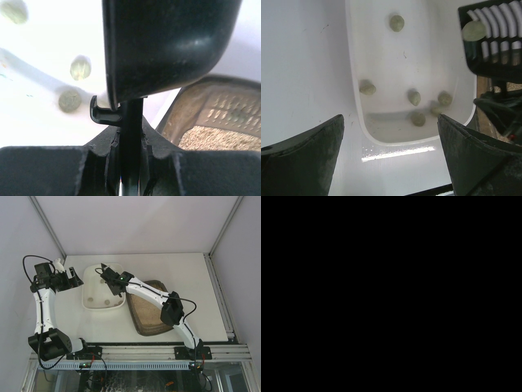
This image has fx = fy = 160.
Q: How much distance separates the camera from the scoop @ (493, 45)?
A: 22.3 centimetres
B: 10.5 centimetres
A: A
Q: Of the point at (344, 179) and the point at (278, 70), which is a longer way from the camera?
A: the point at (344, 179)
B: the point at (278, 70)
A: A
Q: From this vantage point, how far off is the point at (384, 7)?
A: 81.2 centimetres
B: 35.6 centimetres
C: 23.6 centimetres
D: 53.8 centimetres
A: B
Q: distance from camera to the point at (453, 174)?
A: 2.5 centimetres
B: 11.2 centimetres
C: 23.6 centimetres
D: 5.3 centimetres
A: B
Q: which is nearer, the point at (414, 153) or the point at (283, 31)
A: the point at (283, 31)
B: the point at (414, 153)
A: A
